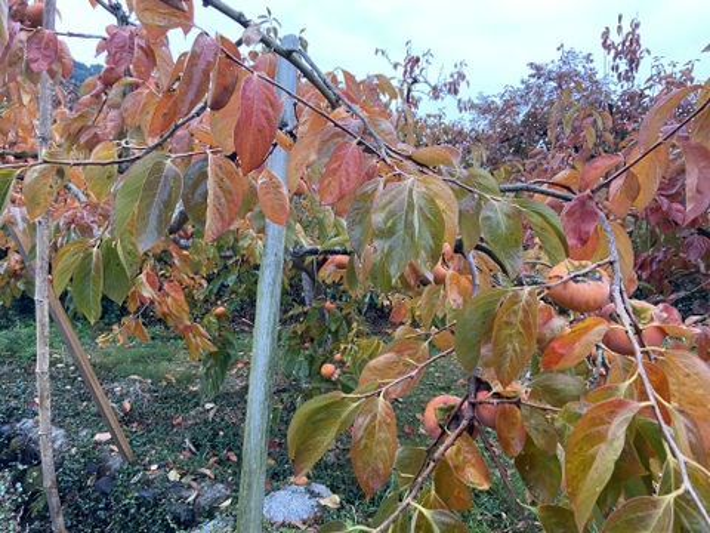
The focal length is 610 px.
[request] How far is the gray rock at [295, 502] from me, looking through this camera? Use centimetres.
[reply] The camera is 259.0 cm from the gray rock at [295, 502].
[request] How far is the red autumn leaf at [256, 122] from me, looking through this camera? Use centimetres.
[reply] The camera is 88.2 cm from the red autumn leaf at [256, 122].
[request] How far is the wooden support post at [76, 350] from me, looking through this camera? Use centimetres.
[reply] The camera is 255.2 cm from the wooden support post at [76, 350].
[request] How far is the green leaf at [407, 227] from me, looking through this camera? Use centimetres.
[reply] The camera is 87.4 cm from the green leaf at [407, 227].
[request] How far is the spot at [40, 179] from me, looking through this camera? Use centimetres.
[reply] The camera is 108.9 cm from the spot at [40, 179].
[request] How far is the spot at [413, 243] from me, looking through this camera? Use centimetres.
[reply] The camera is 87.6 cm from the spot at [413, 243].
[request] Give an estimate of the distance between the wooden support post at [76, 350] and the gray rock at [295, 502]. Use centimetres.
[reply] Best guess: 112.9 cm.
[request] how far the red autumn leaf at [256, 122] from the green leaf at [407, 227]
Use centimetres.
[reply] approx 26.7 cm
